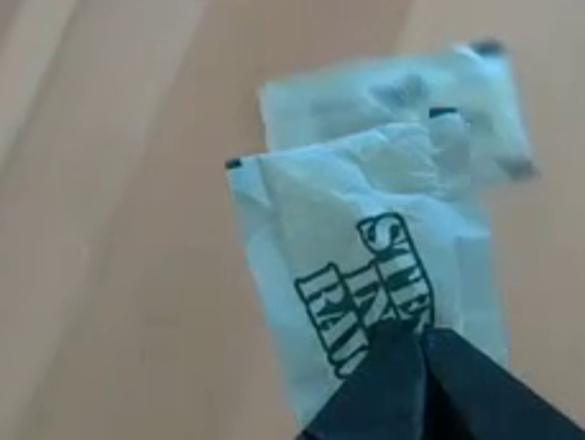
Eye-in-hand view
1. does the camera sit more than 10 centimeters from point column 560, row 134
yes
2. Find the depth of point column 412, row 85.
19.9 centimeters
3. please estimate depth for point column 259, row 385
19.1 centimeters
